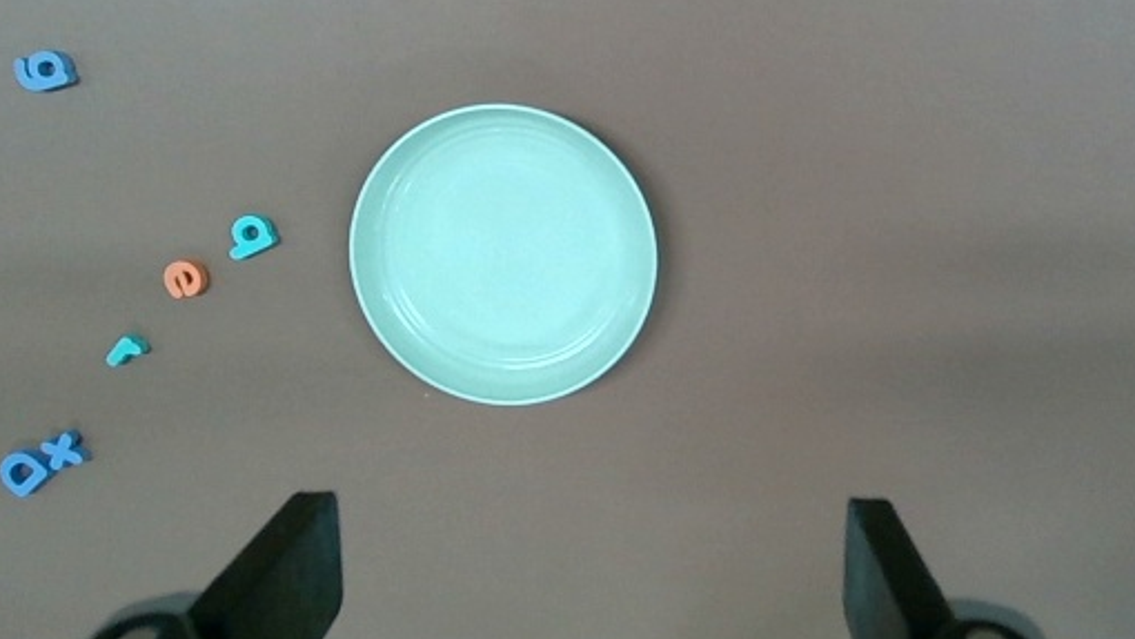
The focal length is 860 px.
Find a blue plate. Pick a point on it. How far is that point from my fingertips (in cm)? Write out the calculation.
Where the fingertips would meet: at (600, 517), depth: about 16.4 cm
Blue plate: at (501, 228), depth: about 57.2 cm
Ahead = object depth - fingertip depth = 57.2 - 16.4 = 40.8 cm
Right of the fingertips: about -9.2 cm
Down from the fingertips: about -4.4 cm
Straight-line distance = sqrt(ahead^2 + right^2 + down^2) = sqrt(40.8^2 + (-9.2)^2 + (-4.4)^2) = 42.1 cm
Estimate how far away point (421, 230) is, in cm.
57.2
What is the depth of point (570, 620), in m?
0.633
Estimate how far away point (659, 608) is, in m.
0.629
